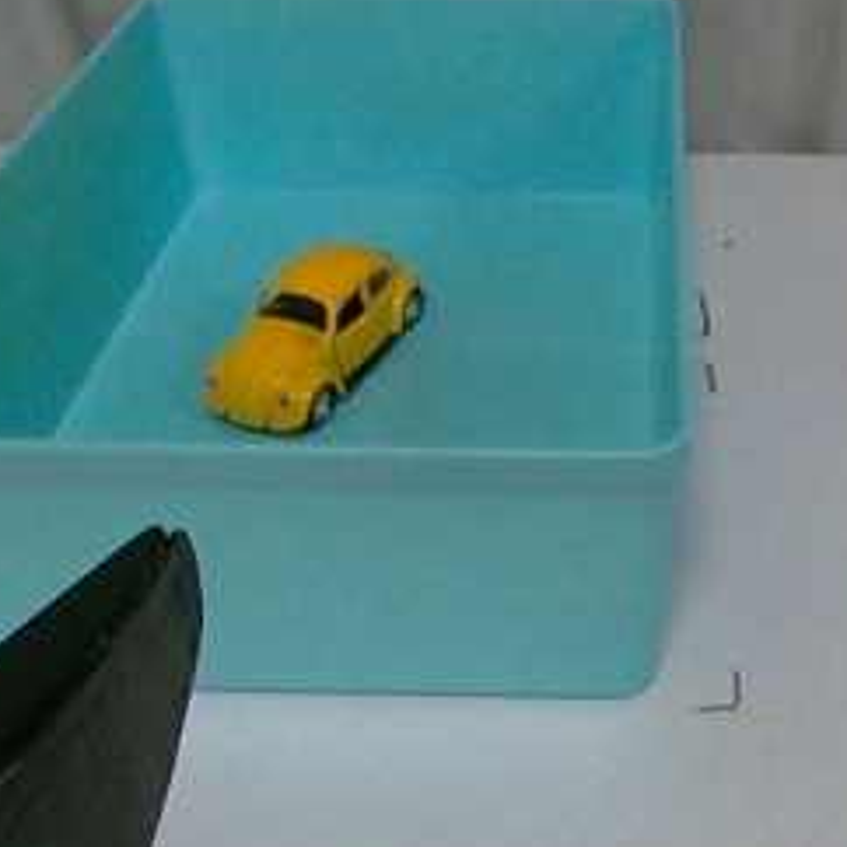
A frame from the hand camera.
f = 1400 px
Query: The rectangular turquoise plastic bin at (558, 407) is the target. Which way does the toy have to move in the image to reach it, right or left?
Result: right
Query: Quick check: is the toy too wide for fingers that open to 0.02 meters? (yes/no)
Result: yes
